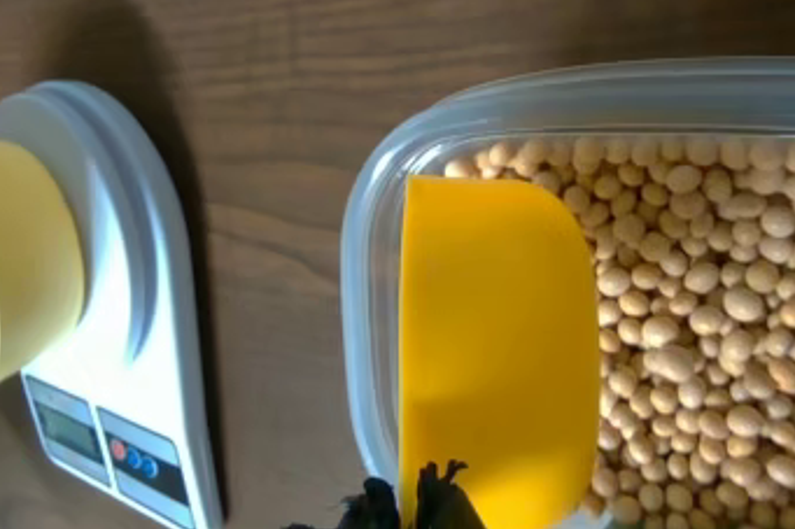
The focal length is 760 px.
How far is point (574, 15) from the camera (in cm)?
21.4
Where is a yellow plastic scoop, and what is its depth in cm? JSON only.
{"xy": [500, 383], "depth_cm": 11.4}
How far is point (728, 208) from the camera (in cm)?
15.6
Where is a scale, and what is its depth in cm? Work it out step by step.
Pixel: (110, 383)
Edge pixels: (69, 83), (137, 511)
Span in pixels = √((137 − 69)² + (511 − 83)²) = 433 px
Actual span ≈ 22.0 cm
Distance = focal length × actual span / span in pixels = 760 × 22.0 / 433 = 38.6 cm
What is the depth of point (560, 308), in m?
0.118
